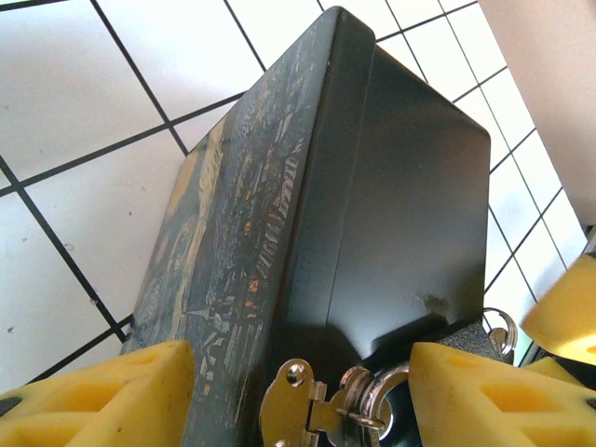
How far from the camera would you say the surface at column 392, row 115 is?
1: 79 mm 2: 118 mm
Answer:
2
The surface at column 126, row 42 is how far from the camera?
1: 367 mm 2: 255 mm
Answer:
2
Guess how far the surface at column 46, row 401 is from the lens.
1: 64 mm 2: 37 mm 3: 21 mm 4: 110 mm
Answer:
1
